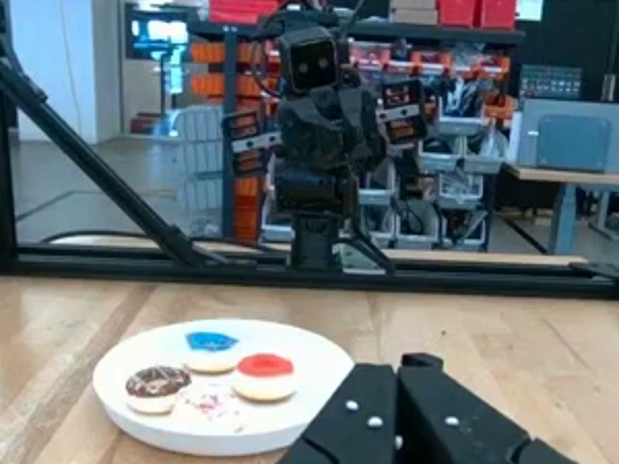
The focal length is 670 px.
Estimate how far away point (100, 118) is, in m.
4.731
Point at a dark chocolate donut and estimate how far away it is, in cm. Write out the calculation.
Pixel: (155, 382)
Edge pixels: (126, 381), (188, 381)
Apparent span = 188 - 126 = 62 px
Actual span ≈ 4.5 cm
Depth = focal length × actual span / apparent span = 670 × 4.5 / 62 = 48.6 cm
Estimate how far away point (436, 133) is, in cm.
220.6
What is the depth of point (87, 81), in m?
4.697
